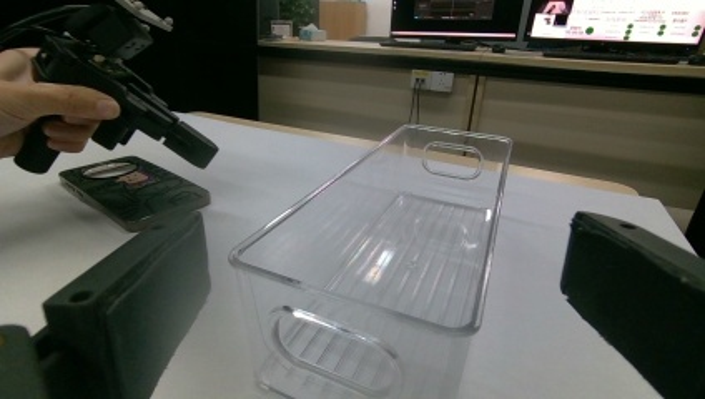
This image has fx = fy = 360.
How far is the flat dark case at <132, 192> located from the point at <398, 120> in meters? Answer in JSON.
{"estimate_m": 1.392}
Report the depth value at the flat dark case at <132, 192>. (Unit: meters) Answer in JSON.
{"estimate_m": 0.337}
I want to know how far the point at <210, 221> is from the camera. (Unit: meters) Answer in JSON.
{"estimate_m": 0.315}
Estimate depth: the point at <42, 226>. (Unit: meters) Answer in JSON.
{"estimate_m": 0.298}
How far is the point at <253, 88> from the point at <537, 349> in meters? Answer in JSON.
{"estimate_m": 1.435}
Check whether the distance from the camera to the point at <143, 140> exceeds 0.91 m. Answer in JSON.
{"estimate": false}
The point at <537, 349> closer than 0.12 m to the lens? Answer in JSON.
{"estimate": false}
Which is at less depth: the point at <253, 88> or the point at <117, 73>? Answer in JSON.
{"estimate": "point at <117, 73>"}
